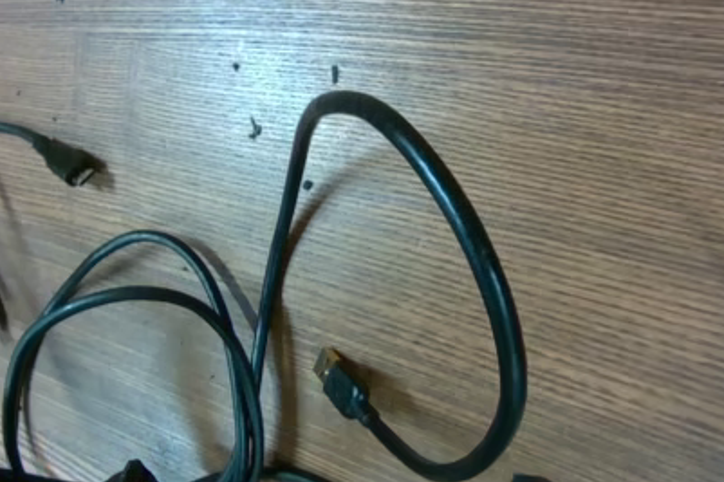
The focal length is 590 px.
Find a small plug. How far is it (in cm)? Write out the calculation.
Position in the image: (345, 389)
Edges: (321, 349), (365, 422)
Size in pixels = √((365 - 321)² + (422 - 349)²) = 85 px
Physical size ≈ 3.4 cm
Distance from the camera = focal length × physical size / size in pixels = 590 × 3.4 / 85 = 23.6 cm
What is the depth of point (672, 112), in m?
0.177
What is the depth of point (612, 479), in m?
0.199
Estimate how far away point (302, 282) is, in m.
0.243
